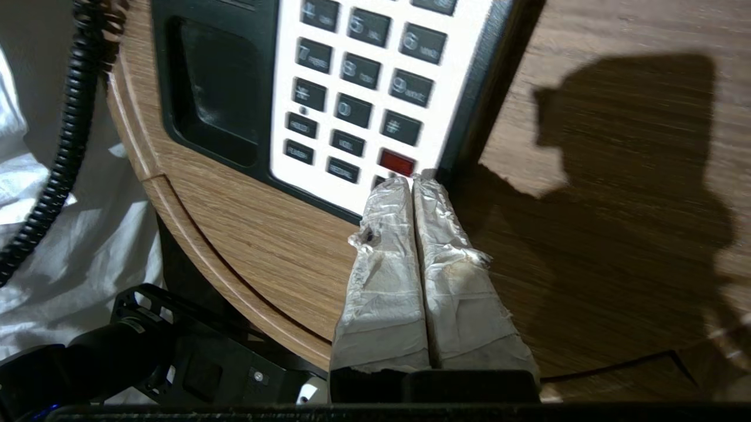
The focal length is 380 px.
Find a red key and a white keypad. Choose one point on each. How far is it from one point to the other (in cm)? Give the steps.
Red key: at (398, 162), depth ≈ 14.1 cm
White keypad: at (351, 88), depth ≈ 13.7 cm
Gap in the image plane ≈ 3.1 cm
Depth gap = 14.1 − 13.7 = 0.4 cm
Straight-line distance = √(gap in the image plane² + depth gap²) = √(3.1² + 0.4²) = 3.1 cm
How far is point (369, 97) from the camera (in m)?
0.135
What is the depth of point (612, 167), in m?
0.142
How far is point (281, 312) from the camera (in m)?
0.238
